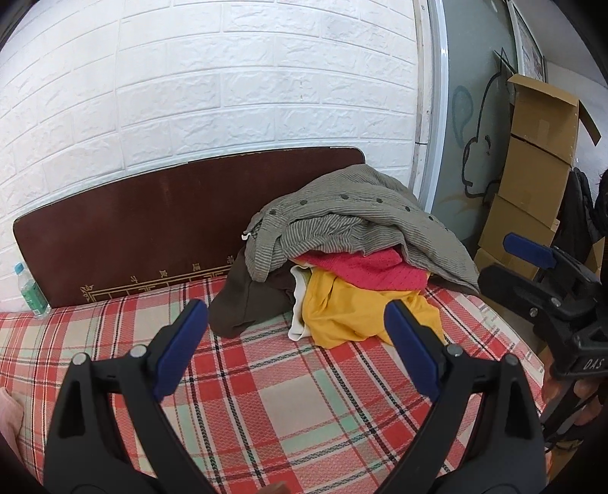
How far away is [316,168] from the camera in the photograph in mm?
432

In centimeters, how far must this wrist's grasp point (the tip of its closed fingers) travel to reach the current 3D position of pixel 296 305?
19.0

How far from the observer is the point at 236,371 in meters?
0.28

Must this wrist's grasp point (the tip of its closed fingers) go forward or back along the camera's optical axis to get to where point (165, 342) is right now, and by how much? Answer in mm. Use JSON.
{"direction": "back", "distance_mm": 60}

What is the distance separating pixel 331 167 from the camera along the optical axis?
1.454 feet

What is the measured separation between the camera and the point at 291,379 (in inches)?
10.64

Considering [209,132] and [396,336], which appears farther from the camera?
[209,132]

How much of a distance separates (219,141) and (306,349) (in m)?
0.37

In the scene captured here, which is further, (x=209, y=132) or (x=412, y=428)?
(x=209, y=132)

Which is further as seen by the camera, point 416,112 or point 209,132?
point 416,112

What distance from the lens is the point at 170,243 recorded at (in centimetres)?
38.9

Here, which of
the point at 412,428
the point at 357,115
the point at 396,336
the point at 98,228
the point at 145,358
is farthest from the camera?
the point at 357,115

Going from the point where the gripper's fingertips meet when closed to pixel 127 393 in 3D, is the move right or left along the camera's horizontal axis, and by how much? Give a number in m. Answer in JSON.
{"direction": "left", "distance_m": 0.051}

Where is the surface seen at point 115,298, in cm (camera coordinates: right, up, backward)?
(-39.2, -11.2, -37.5)

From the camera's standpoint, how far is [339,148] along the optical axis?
1.423 ft

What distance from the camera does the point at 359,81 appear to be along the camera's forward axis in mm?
403

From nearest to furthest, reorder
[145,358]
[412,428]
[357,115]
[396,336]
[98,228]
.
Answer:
[145,358] → [396,336] → [412,428] → [98,228] → [357,115]

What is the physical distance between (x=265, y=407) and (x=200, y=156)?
0.40 meters

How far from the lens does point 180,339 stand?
0.08m

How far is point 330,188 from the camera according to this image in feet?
1.25

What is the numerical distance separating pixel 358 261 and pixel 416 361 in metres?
0.26

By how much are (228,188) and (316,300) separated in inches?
9.48

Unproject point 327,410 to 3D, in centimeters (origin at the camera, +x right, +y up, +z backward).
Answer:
(3.4, -19.9, -22.9)

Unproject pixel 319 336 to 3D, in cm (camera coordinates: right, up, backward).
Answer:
(2.8, -12.6, -30.4)

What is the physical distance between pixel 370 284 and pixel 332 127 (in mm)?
321

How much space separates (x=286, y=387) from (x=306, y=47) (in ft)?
1.88

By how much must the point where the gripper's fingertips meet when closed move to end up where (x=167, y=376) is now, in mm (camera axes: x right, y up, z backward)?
(-46, -11, 68)
